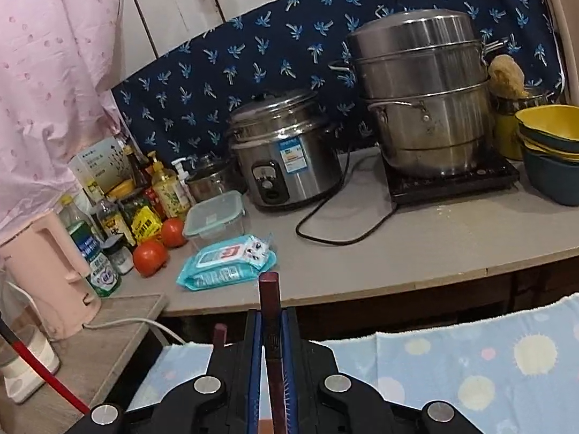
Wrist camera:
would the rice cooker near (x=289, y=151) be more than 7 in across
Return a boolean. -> true
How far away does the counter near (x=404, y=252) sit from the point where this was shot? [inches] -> 20.2 in
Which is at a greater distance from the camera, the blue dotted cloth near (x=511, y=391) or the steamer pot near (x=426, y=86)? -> the steamer pot
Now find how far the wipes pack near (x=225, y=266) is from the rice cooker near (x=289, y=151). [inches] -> 11.5 in
